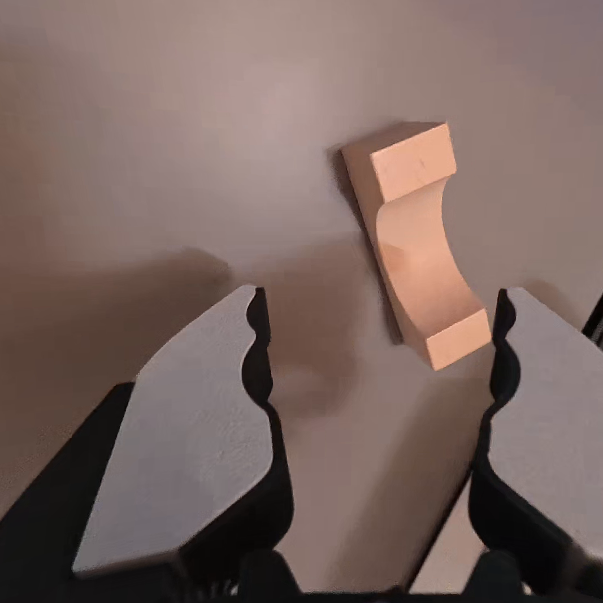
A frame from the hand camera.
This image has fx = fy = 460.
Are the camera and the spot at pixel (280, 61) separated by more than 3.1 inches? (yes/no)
Yes.
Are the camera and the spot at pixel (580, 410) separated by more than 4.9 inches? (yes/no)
No.
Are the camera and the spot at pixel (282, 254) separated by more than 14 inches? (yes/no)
No.
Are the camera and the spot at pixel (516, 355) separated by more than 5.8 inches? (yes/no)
No.
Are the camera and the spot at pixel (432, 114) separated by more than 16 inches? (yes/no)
No.
